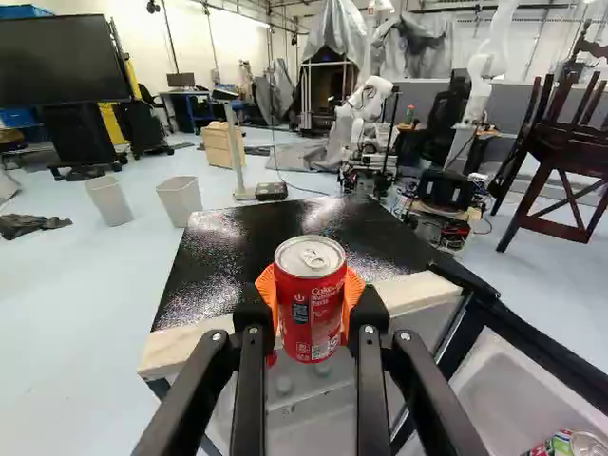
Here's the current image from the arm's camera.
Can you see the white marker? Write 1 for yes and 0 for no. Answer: 0
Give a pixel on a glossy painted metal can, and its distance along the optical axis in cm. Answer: <309, 309>, 17 cm
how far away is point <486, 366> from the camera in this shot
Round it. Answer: Somewhere near 31 cm.
